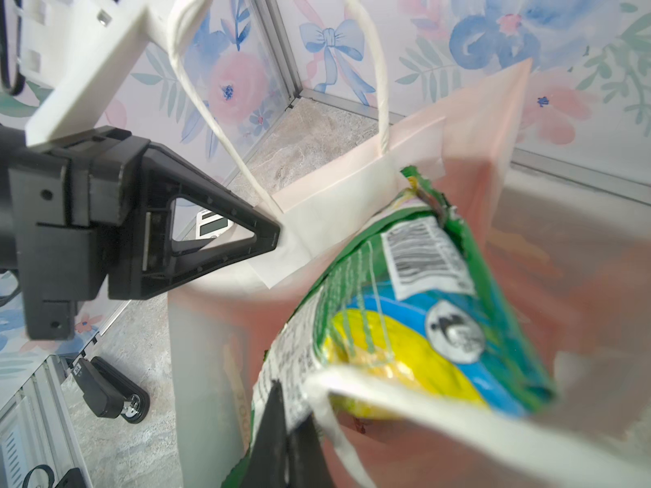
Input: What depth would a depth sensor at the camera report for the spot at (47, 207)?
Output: 2.9 inches.
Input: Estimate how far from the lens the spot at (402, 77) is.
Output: 18.3 inches.
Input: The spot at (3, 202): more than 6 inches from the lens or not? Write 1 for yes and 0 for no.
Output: 0
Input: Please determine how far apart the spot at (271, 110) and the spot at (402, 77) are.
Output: 11.9 inches.
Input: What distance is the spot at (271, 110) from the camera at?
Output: 24.7 inches.
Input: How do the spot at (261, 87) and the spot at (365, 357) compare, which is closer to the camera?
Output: The spot at (365, 357).
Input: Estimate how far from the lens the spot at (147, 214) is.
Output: 4.3 inches.
